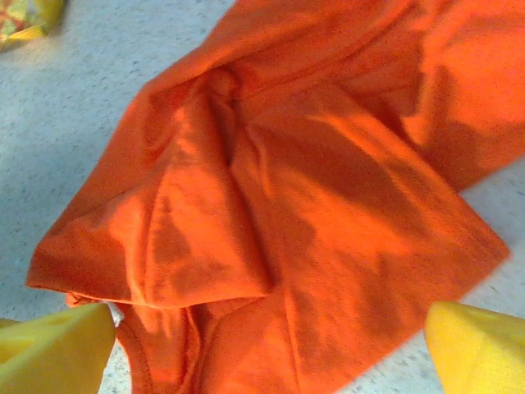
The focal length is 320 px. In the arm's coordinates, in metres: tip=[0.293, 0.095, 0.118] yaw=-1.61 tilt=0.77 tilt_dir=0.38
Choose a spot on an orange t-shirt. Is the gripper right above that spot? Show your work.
Orange t-shirt: at (271, 219)
Where the gripper would land: (332, 298)
Gap right in the image ≈ -0.033 m
Gap up in the image ≈ 0.046 m
Image right, in the arm's axes = (cos(yaw), sin(yaw)) = (cos(-1.61), sin(-1.61)) = (-0.039, -0.999)
Image up, in the arm's axes = (-sin(yaw), cos(yaw)) = (0.999, -0.039)
Move = gap right * image right + gap up * image up = -0.033 * (-0.039, -0.999) + 0.046 * (0.999, -0.039) = (0.047, 0.031) m
Target = tip + move = (0.293, 0.095) + (0.047, 0.031) = (0.340, 0.126) m
Distance to move = sqrt(0.047^2 + 0.031^2) = 0.056 m
Lined up (within 0.02 m)? 0.056 >= 0.02, so no
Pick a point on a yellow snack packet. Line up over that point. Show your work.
Yellow snack packet: at (26, 20)
Where the gripper would land: (332, 298)
Gap right in the image ≈ -0.307 m
Gap up in the image ≈ 0.280 m
Image right, in the arm's axes = (cos(yaw), sin(yaw)) = (cos(-1.61), sin(-1.61)) = (-0.039, -0.999)
Image up, in the arm's axes = (-sin(yaw), cos(yaw)) = (0.999, -0.039)
Move = gap right * image right + gap up * image up = -0.307 * (-0.039, -0.999) + 0.280 * (0.999, -0.039) = (0.292, 0.296) m
Target = tip + move = (0.293, 0.095) + (0.292, 0.296) = (0.585, 0.391) m
Distance to move = sqrt(0.292^2 + 0.296^2) = 0.416 m
Lined up already (within 0.02 m)? 0.416 >= 0.02, so no
